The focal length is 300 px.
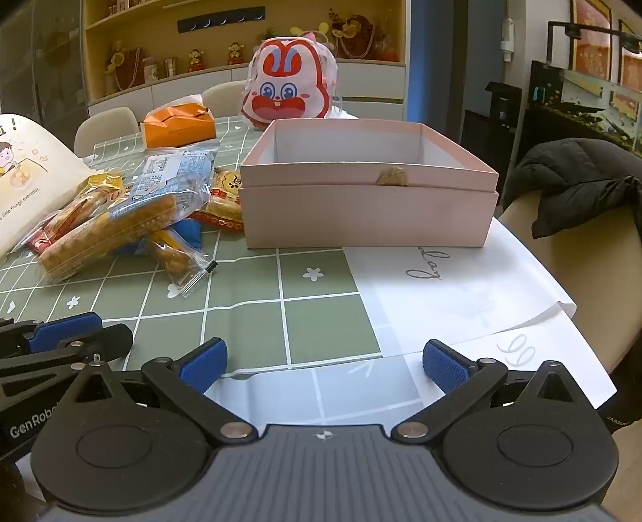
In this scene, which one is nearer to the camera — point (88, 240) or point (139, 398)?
point (139, 398)

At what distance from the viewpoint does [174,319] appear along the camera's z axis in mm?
171

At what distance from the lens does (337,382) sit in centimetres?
14.2

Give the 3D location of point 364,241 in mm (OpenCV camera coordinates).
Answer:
(32, -23, 229)

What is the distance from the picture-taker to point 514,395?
0.071 metres

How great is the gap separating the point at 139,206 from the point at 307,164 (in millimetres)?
131

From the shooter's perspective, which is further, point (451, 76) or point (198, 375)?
point (451, 76)

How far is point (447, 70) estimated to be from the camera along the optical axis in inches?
95.47

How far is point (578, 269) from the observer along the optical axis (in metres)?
0.388

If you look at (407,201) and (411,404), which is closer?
(411,404)

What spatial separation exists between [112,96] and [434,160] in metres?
1.639

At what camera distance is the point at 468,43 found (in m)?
2.059

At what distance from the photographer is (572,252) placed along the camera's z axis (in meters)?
0.399

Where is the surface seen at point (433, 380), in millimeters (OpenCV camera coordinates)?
(52, 52, 129)

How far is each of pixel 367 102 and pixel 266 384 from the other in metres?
1.476

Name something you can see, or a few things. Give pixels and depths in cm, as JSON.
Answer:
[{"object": "empty pink box", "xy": [369, 200], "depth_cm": 20.8}]

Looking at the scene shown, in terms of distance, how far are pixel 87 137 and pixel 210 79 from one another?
674 millimetres

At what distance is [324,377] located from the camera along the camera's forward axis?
14.4 centimetres
